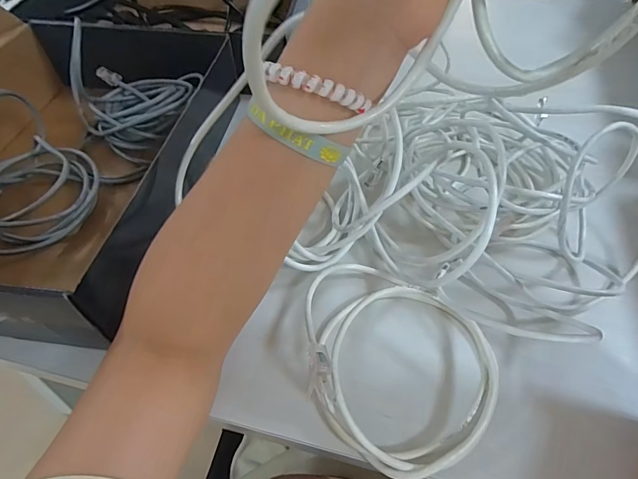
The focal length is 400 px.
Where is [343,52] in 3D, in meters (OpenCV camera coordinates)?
(0.011, -0.081, 0.174)

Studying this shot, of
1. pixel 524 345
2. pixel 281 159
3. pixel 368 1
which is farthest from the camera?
pixel 524 345

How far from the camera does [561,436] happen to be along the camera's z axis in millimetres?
252

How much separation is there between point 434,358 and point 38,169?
1.366 ft

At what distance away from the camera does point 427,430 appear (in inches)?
10.20

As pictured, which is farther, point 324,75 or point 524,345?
point 524,345

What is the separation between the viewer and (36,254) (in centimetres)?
35.7

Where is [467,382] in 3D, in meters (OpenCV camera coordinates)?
(0.106, 0.102, 0.276)

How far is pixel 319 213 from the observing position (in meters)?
0.382

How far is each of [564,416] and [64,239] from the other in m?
0.421

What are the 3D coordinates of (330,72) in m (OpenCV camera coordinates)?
(0.006, -0.074, 0.178)

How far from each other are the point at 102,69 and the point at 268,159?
0.350 metres

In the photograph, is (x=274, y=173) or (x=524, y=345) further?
(x=524, y=345)

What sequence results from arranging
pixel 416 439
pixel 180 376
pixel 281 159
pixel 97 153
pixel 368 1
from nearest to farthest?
pixel 368 1, pixel 281 159, pixel 180 376, pixel 416 439, pixel 97 153

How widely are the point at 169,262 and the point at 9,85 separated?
1.256 feet

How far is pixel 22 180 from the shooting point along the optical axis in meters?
0.396

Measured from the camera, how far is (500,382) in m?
0.274

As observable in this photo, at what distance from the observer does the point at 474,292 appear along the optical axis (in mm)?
324

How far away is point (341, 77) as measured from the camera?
0.591 feet

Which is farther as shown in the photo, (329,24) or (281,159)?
(281,159)

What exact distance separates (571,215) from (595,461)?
0.205 metres

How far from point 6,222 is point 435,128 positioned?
37.2 centimetres

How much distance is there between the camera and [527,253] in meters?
0.344
